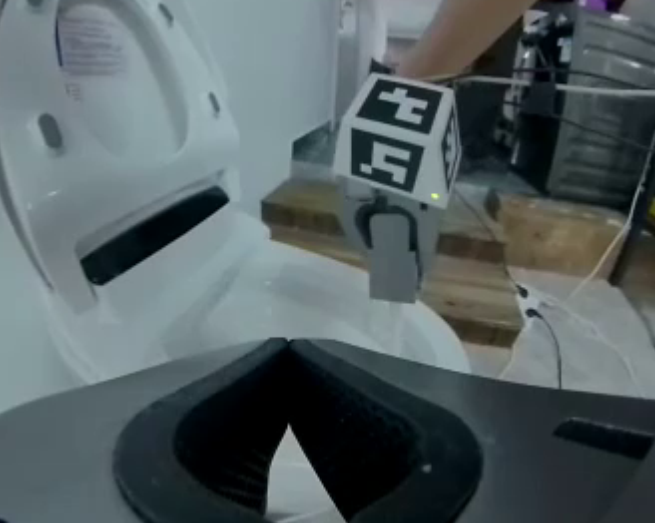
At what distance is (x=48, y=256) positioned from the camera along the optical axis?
0.24m

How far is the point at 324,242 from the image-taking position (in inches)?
50.11

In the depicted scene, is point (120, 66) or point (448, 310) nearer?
point (120, 66)

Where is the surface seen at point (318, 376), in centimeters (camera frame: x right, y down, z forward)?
(-0.2, 3.7, 9.7)

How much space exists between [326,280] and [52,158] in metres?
0.47

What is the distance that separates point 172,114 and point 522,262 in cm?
154.6

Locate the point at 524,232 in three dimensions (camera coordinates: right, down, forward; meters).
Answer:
(0.897, -0.096, 1.289)

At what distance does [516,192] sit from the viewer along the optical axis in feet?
4.49

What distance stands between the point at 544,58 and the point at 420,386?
6.054ft

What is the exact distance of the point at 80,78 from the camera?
0.933 feet

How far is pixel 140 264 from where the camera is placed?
0.36m

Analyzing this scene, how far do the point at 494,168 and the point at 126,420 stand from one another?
6.554ft

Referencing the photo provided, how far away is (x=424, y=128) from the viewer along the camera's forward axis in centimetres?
18.0

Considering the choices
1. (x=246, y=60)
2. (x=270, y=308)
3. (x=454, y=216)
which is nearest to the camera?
(x=270, y=308)

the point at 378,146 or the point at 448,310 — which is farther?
the point at 448,310

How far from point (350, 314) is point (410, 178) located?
397 mm

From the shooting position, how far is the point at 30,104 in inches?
7.25

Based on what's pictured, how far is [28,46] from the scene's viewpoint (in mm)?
168

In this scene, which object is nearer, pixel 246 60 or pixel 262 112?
pixel 246 60

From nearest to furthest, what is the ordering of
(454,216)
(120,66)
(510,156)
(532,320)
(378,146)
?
(378,146), (120,66), (532,320), (454,216), (510,156)

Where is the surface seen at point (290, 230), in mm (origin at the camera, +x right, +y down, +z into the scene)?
(-163, -136, 1339)

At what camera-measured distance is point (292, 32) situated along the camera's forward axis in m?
1.18

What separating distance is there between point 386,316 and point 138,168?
1.443 feet
